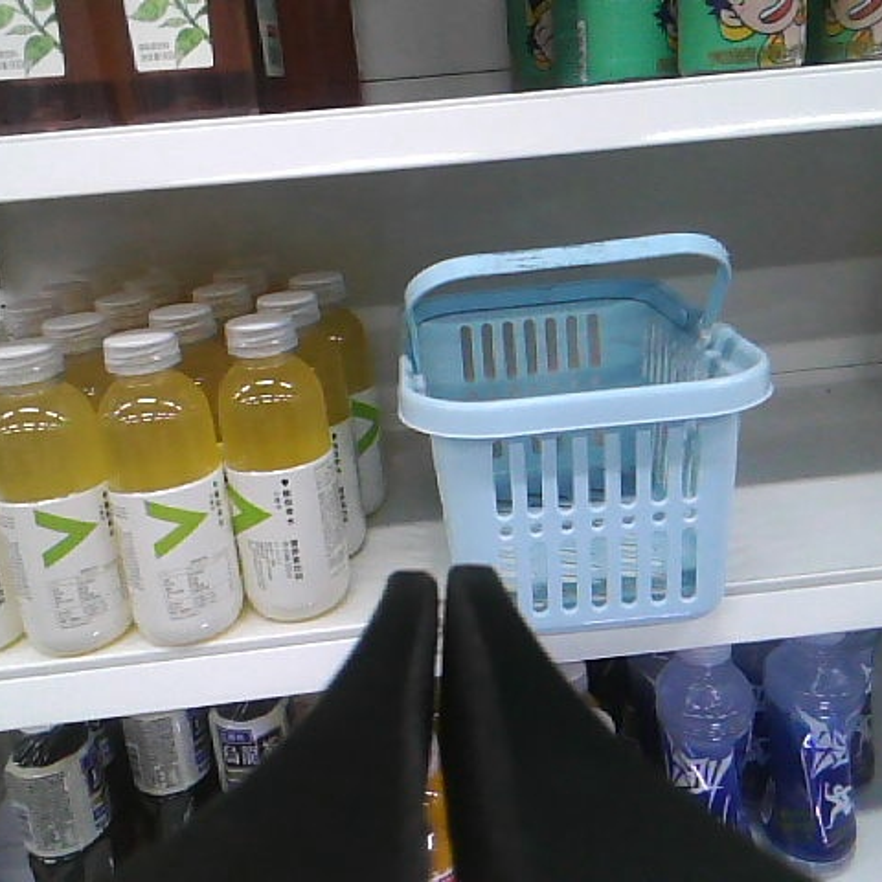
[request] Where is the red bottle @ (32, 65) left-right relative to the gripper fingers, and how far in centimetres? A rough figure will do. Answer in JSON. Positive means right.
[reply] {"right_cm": -20}
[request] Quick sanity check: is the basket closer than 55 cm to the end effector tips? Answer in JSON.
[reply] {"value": true}
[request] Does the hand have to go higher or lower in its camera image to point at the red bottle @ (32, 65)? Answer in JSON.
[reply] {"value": "up"}
